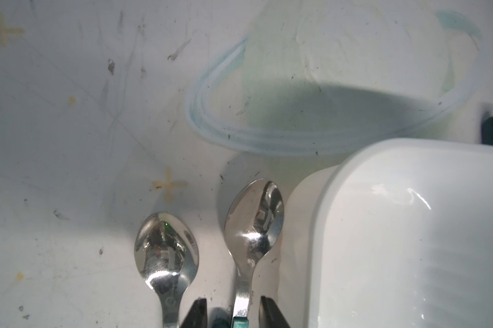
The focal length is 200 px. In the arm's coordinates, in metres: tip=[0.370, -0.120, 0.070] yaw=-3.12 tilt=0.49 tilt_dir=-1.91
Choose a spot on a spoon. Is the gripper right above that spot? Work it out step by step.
Spoon: pixel (167, 257)
Where the gripper would land: (220, 256)
Gap right in the picture ≈ -0.037 m
Gap up in the picture ≈ 0.005 m
Picture right, in the arm's axes = (cos(yaw), sin(yaw)) = (cos(-3.12), sin(-3.12)) = (-1.000, -0.022)
Picture up, in the arm's axes = (-sin(yaw), cos(yaw)) = (0.022, -1.000)
Move = gap right * picture right + gap up * picture up = -0.037 * (-1.000, -0.022) + 0.005 * (0.022, -1.000) = (0.037, -0.004) m
Target = tip + move = (0.370, -0.120) + (0.037, -0.004) = (0.407, -0.124) m
Distance to move = sqrt(0.037^2 + (-0.004)^2) = 0.037 m
Lined up (within 0.02 m)? 0.037 >= 0.02, so no
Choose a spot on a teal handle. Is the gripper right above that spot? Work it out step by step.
Teal handle: pixel (240, 322)
Where the gripper would land: (220, 256)
Gap right in the picture ≈ 0.014 m
Gap up in the picture ≈ -0.044 m
Picture right, in the arm's axes = (cos(yaw), sin(yaw)) = (cos(-3.12), sin(-3.12)) = (-1.000, -0.022)
Picture up, in the arm's axes = (-sin(yaw), cos(yaw)) = (0.022, -1.000)
Move = gap right * picture right + gap up * picture up = 0.014 * (-1.000, -0.022) + (-0.044) * (0.022, -1.000) = (-0.015, 0.044) m
Target = tip + move = (0.370, -0.120) + (-0.015, 0.044) = (0.355, -0.076) m
Distance to move = sqrt((-0.015)^2 + 0.044^2) = 0.046 m
Lined up (within 0.02 m)? 0.046 >= 0.02, so no
